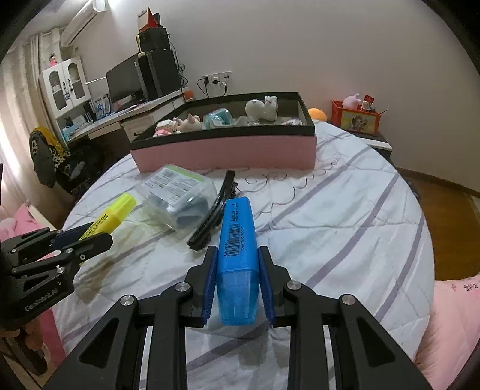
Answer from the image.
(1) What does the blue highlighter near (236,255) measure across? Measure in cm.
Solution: Approx. 2.3 centimeters.
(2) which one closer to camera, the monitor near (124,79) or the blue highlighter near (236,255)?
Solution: The blue highlighter.
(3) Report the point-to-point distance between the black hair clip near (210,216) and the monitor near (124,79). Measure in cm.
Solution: Approx. 175.1 centimeters.
